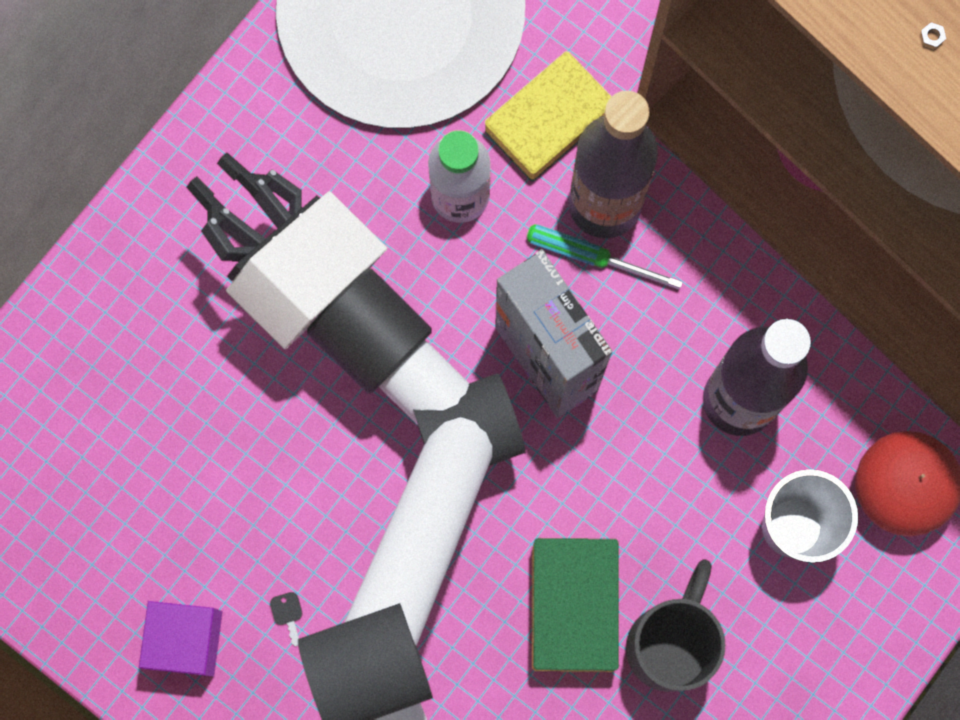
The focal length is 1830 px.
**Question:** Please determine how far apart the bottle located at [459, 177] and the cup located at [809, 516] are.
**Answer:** Approximately 0.38 meters

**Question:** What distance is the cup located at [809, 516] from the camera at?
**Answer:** Approximately 1.44 meters

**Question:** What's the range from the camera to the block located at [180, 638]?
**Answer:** Approximately 1.37 meters

